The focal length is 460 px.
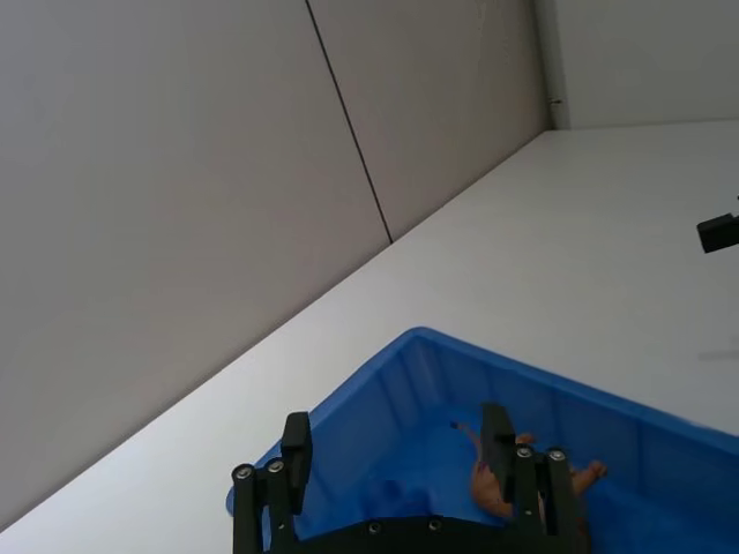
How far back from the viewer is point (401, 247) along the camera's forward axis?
0.631m

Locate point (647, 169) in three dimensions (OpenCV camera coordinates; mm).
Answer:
(363, -133, 594)

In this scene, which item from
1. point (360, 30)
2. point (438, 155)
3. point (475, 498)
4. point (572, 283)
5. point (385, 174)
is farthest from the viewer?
point (438, 155)

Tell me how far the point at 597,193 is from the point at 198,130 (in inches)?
19.09

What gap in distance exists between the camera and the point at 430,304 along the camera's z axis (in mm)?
489

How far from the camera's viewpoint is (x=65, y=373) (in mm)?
402

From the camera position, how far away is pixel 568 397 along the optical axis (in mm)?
248

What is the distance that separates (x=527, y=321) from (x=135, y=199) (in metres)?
0.380

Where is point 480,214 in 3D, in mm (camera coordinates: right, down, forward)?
(154, -78, 642)

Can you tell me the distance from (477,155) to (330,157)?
0.296 m

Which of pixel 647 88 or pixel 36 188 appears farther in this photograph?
pixel 647 88

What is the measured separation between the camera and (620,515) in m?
0.245

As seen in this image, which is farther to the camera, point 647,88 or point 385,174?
point 647,88

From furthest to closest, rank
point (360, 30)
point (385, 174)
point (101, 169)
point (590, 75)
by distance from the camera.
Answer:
point (590, 75)
point (385, 174)
point (360, 30)
point (101, 169)

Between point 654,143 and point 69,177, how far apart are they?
731 millimetres

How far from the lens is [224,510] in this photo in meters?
0.339

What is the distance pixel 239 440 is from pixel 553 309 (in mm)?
304

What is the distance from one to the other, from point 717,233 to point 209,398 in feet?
1.468

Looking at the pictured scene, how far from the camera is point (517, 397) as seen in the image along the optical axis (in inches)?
11.08

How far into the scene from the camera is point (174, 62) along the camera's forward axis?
0.429 m

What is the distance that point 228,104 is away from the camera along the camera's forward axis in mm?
469

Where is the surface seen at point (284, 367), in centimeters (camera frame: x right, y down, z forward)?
(-9.0, 10.1, 47.1)

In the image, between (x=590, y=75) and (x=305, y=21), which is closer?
(x=305, y=21)
